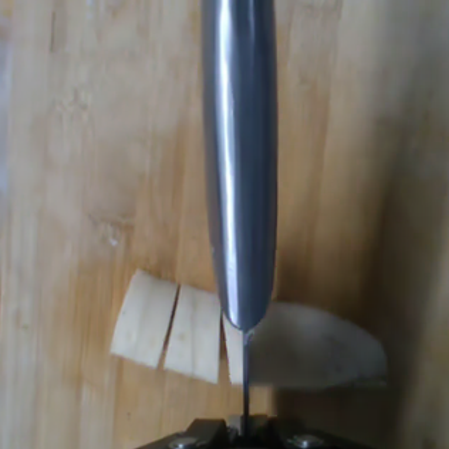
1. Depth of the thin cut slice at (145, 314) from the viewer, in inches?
10.4 in.
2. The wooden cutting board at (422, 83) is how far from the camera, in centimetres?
26.8 cm.
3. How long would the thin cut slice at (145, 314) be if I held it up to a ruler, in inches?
1.4 in.
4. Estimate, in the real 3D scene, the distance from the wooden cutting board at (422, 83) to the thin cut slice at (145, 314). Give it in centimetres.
15.0 cm.
